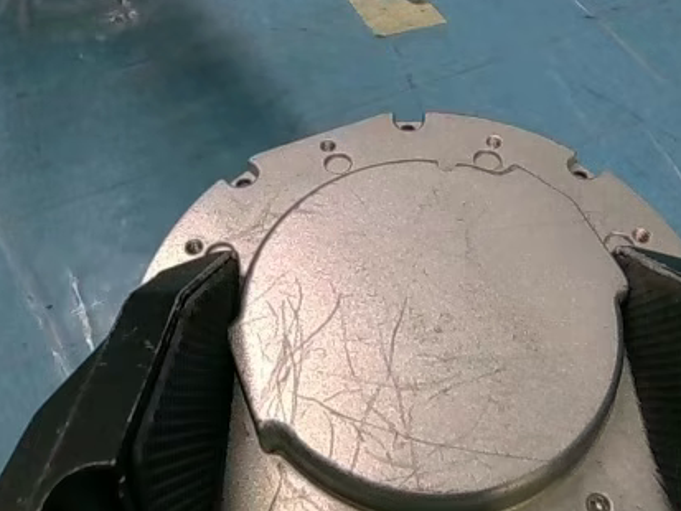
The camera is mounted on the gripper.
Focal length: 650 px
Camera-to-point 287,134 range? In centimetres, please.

about 17.2 centimeters

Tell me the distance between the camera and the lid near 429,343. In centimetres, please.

about 8.8 centimeters

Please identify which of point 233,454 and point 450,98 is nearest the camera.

point 233,454

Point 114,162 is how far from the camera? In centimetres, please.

about 16.8 centimeters

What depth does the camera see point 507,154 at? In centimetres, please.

about 11.3 centimeters

